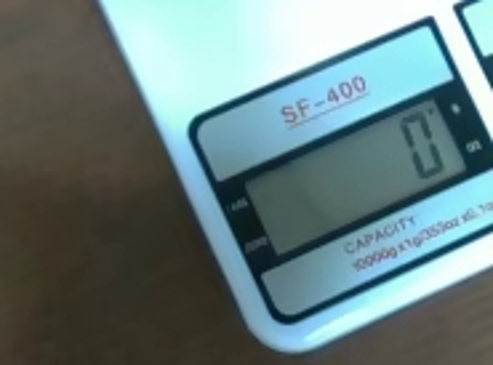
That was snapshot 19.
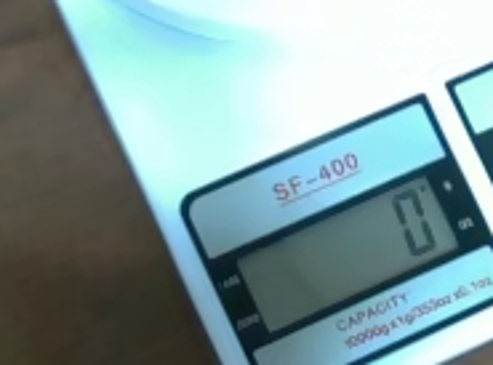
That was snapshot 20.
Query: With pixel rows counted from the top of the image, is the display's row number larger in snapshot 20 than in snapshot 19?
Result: Yes
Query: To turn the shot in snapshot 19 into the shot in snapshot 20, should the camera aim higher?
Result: Yes
